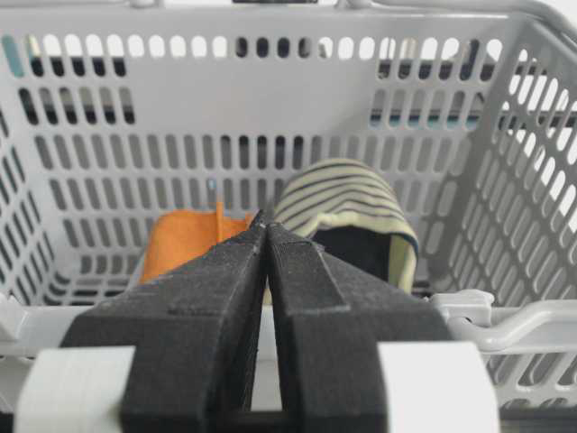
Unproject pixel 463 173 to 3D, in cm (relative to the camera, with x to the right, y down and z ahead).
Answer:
(16.2, -3.4, 50.1)

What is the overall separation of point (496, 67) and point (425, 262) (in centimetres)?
20.7

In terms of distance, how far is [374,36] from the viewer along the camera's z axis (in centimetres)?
40.4

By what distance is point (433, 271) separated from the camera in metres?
0.562

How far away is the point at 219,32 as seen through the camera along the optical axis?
1.299 feet

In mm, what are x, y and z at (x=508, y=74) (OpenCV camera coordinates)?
(171, -103, 426)

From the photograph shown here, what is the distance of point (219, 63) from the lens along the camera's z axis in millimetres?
413

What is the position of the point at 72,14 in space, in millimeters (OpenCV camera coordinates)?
(-139, -134, 386)

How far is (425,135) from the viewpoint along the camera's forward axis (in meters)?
0.474

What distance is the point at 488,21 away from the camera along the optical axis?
399 mm

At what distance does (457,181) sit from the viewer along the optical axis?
20.08 inches

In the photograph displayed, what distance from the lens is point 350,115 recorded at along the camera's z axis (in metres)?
0.451

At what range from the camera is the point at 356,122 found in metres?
0.456

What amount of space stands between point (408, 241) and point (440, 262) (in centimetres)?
16.8

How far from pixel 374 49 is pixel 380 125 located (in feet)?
0.235

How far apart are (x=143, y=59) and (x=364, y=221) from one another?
0.637 ft

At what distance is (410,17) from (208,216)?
0.220 metres

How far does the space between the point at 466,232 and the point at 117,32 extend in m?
0.333
